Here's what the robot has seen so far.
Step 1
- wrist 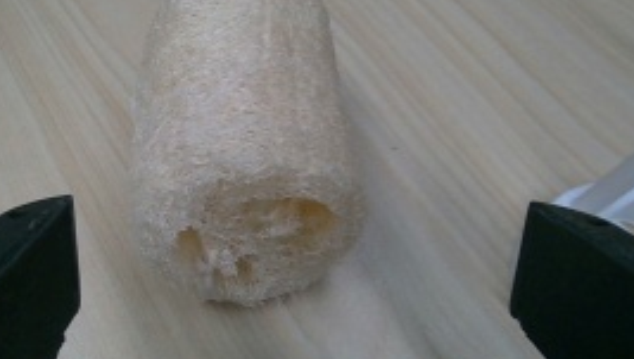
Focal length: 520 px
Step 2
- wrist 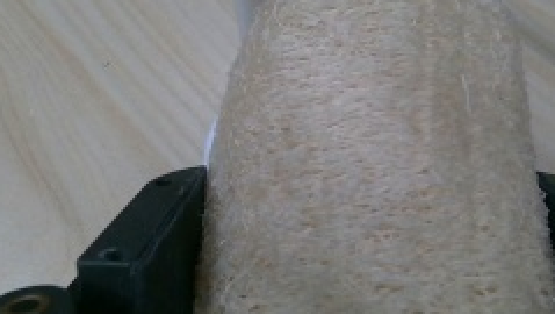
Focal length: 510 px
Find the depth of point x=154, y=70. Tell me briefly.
Depth: 175 millimetres.
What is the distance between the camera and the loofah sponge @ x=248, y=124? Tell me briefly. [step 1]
Its depth is about 121 millimetres.
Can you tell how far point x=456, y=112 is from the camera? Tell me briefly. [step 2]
It's roughly 65 millimetres from the lens.
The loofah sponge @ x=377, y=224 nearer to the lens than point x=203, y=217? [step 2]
yes
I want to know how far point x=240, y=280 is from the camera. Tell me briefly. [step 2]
Its depth is about 63 millimetres.
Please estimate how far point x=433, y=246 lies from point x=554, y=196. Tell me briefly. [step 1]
50 millimetres
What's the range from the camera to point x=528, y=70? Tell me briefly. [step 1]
Estimated at 225 millimetres.
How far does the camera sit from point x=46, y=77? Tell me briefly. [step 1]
Somewhere near 195 millimetres.
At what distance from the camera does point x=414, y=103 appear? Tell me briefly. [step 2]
Roughly 65 millimetres from the viewpoint.
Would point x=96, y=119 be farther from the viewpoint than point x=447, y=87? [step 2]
yes
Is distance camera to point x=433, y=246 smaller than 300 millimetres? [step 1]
yes
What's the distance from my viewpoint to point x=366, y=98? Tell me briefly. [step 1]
208 millimetres.
